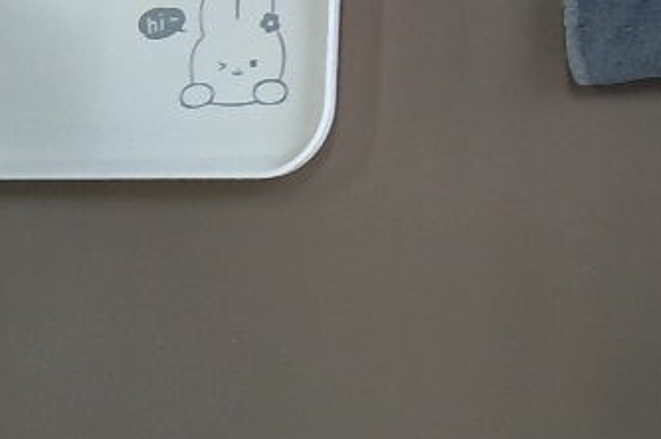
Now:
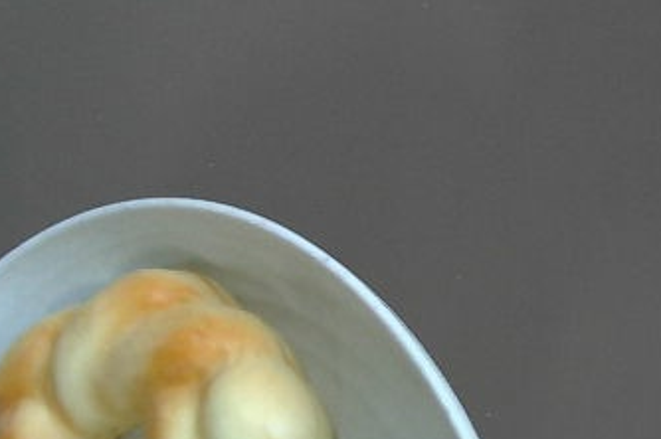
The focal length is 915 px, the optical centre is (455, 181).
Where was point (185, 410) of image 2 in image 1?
out of view
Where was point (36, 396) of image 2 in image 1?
out of view
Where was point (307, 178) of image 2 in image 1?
out of view
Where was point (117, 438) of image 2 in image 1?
out of view
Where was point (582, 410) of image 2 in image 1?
out of view
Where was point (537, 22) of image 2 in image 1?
[120, 407]
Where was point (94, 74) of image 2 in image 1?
out of view
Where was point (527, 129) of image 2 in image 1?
out of view
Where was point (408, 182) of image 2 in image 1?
out of view
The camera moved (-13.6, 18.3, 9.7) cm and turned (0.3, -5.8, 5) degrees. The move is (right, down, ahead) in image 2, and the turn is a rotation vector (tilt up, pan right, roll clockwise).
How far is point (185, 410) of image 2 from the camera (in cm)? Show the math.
Match in image 1: out of view, so can't triangulate
Depth by eye ~ 18.6 cm
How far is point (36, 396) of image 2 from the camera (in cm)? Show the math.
Match in image 1: out of view, so can't triangulate
Depth by eye ~ 20.7 cm
